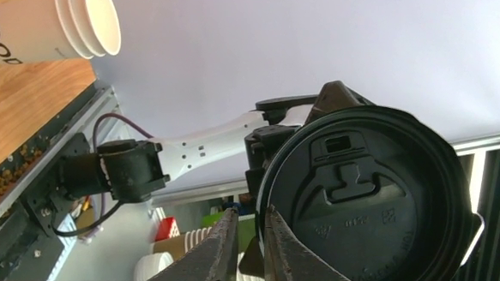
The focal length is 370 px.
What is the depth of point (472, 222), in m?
0.164
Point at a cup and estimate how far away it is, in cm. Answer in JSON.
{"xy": [19, 33], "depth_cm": 41.6}
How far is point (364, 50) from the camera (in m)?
0.787
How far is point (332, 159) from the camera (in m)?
0.163
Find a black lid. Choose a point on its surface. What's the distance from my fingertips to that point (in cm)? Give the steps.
Where the fingertips would meet: pixel (251, 214), depth ~ 14.9 cm
Black lid: pixel (364, 184), depth ~ 16.4 cm
Forward = object depth - fingertip depth = 16.4 - 14.9 = 1.5 cm
Right of the fingertips ~ 5.0 cm
Down from the fingertips ~ -1.1 cm
Distance = sqrt(forward**2 + right**2 + down**2) = sqrt(1.5**2 + 5.0**2 + (-1.1)**2) = 5.3 cm
